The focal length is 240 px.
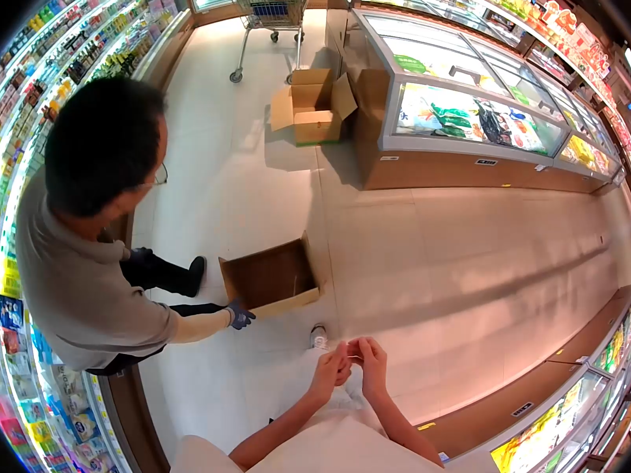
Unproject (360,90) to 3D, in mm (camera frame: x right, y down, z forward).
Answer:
(296, -973, 1383)

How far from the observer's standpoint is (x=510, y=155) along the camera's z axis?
44.68 inches

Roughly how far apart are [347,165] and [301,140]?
1.119 ft

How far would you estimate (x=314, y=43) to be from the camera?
198.5cm

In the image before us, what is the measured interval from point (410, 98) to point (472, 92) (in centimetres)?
32.9

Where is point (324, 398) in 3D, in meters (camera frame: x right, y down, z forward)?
(0.015, 0.281, 0.352)

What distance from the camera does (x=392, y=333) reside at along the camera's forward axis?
1.253m

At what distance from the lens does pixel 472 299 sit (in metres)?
1.308

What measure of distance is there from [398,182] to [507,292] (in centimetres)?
121.4

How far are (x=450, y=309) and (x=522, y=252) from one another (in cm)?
83.2

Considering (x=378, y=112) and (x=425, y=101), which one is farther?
(x=378, y=112)

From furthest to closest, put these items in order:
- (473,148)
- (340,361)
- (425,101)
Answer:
(473,148) → (425,101) → (340,361)

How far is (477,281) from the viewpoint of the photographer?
4.376ft

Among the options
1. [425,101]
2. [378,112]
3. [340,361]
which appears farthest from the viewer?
[378,112]

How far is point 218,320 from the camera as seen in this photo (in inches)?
27.23

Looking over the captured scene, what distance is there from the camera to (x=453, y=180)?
1.455 m

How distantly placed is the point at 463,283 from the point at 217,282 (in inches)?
59.33

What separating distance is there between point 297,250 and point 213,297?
571mm

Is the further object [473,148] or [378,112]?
[378,112]

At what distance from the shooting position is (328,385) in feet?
1.174

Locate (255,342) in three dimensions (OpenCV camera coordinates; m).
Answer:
(-0.326, 0.573, 1.199)

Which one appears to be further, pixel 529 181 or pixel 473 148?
pixel 529 181

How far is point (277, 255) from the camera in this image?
1231 mm
